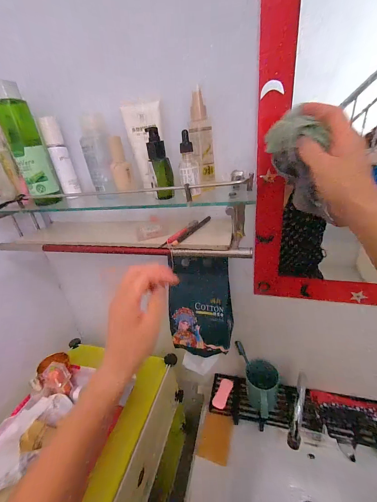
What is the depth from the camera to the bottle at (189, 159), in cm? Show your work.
Edges: (187, 130), (192, 196)
Actual size parallel to the image plane ≈ 11.4 cm
Size in the image = sqrt((192 - 187)^2 + (196 - 130)^2) = 66 px
Focal length ≈ 220 px
Distance = focal length * actual size / size in the image = 220 * 11.4 / 66 = 38.0 cm
